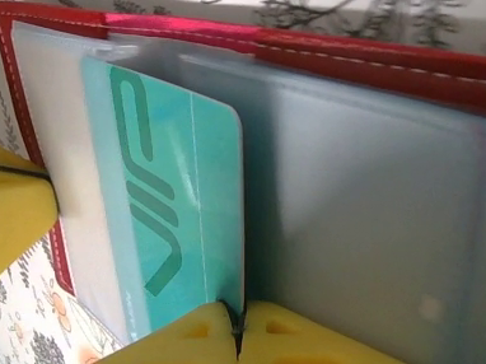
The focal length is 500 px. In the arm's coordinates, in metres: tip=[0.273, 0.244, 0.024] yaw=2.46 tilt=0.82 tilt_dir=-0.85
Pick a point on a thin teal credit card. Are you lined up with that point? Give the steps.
Thin teal credit card: pixel (167, 140)
Going straight down, the gripper lands at: (286, 297)
Gap right in the picture ≈ -0.014 m
Gap up in the picture ≈ 0.035 m
Picture right, in the arm's axes = (cos(yaw), sin(yaw)) = (cos(2.46), sin(2.46)) = (-0.777, 0.630)
Picture up, in the arm's axes = (-sin(yaw), cos(yaw)) = (-0.630, -0.777)
Move = gap right · picture right + gap up · picture up = -0.014 · (-0.777, 0.630) + 0.035 · (-0.630, -0.777) = (-0.011, -0.036) m
Target = tip + move = (0.273, 0.244) + (-0.011, -0.036) = (0.262, 0.208) m
Distance to move = √((-0.011)² + (-0.036)²) = 0.038 m
Lined up (within 0.02 m)? 0.038 ≥ 0.02, so no
